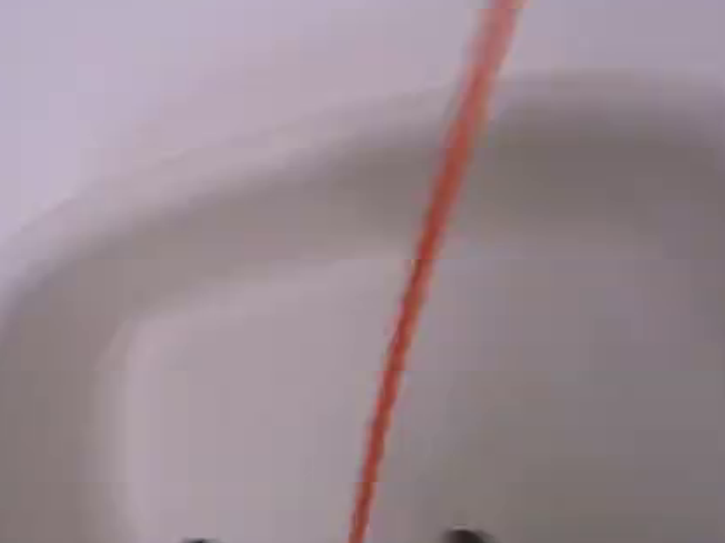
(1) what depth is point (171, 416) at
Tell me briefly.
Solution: From the viewpoint of this photo, point (171, 416) is 18.3 cm away.
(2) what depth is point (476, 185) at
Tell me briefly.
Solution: From the viewpoint of this photo, point (476, 185) is 15.4 cm away.
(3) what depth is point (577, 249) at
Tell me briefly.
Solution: From the viewpoint of this photo, point (577, 249) is 16.0 cm away.
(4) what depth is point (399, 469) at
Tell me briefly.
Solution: From the viewpoint of this photo, point (399, 469) is 16.4 cm away.
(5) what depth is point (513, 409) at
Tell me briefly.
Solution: From the viewpoint of this photo, point (513, 409) is 16.0 cm away.
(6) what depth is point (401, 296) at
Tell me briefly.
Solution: From the viewpoint of this photo, point (401, 296) is 17.1 cm away.
